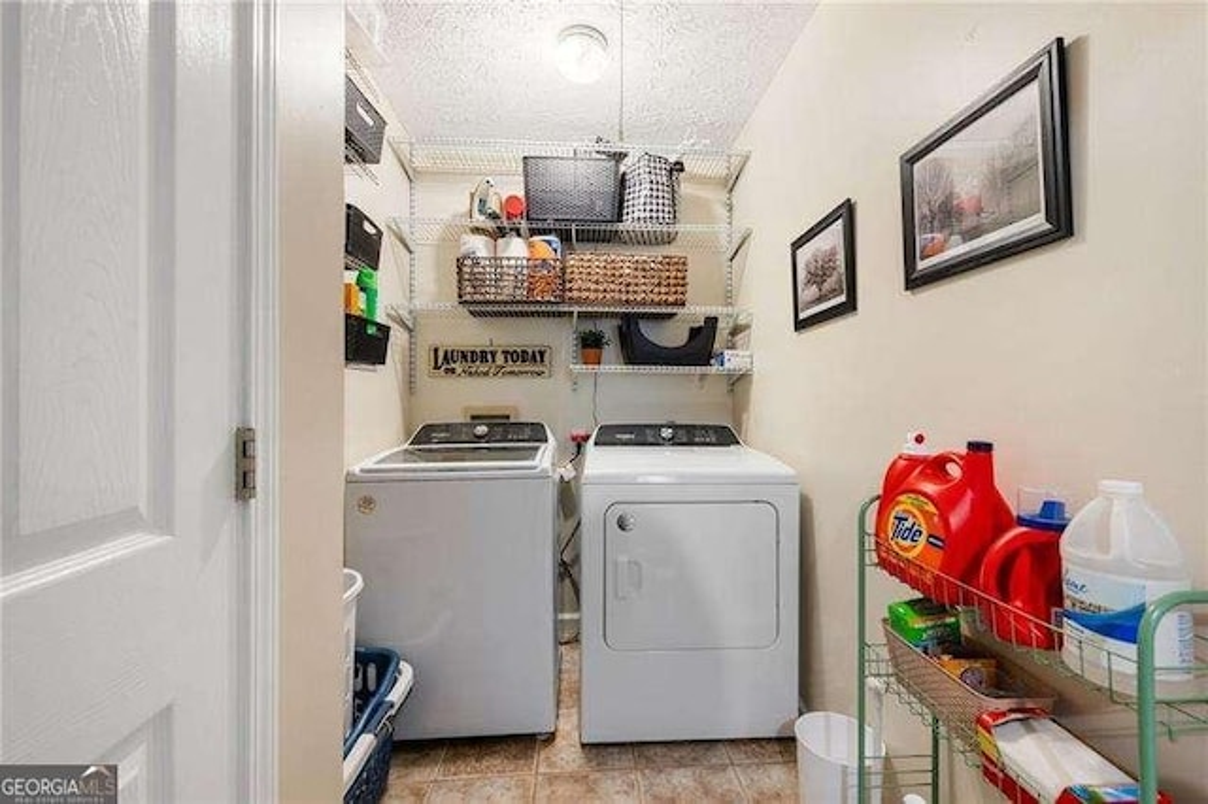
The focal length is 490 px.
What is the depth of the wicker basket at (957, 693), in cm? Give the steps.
Opposite edges: (885, 648), (1052, 708)
Real span ≈ 34.0 cm
Span in pixels = √((1052 - 885)² + (708 - 648)²) = 177 px
Distance from the camera = focal length · real span / span in pixels = 490 · 34.0 / 177 = 94.1 cm
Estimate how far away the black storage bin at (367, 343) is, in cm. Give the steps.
Opposite edges: (362, 316), (362, 366)
Real span ≈ 18.7 cm
Span in pixels = 366 - 316 = 50 px
Distance from the camera = focal length · real span / span in pixels = 490 · 18.7 / 50 = 183.3 cm
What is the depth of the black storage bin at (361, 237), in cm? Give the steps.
Opposite edges: (353, 204), (351, 269)
Real span ≈ 23.7 cm
Span in pixels = √((353 - 351)² + (269 - 204)²) = 65 px
Distance from the camera = focal length · real span / span in pixels = 490 · 23.7 / 65 = 178.7 cm
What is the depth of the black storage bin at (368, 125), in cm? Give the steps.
Opposite edges: (352, 78), (352, 161)
Real span ≈ 28.3 cm
Span in pixels = 161 - 78 = 83 px
Distance from the camera = focal length · real span / span in pixels = 490 · 28.3 / 83 = 167.1 cm
